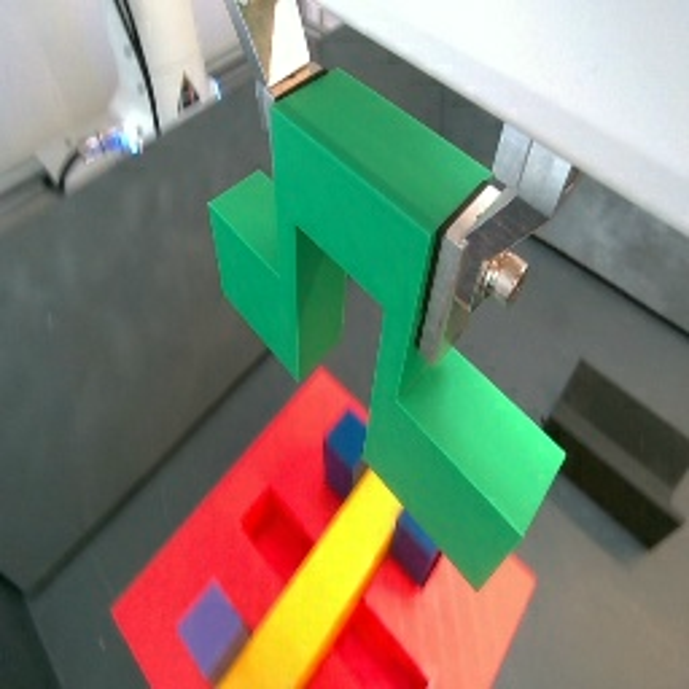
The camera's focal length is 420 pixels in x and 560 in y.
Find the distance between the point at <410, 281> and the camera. Around 0.122 m.
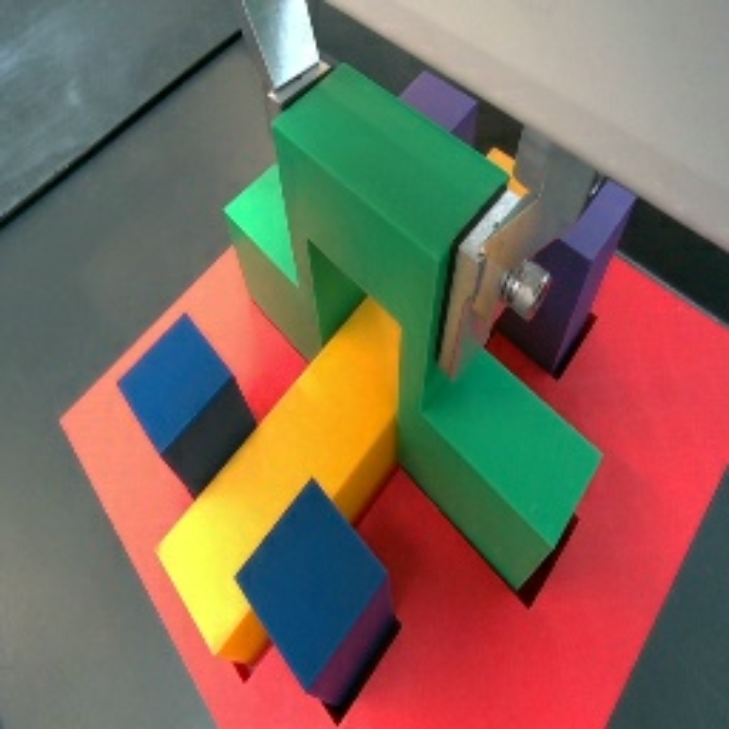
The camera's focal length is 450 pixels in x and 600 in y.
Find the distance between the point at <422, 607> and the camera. Around 0.162 m.
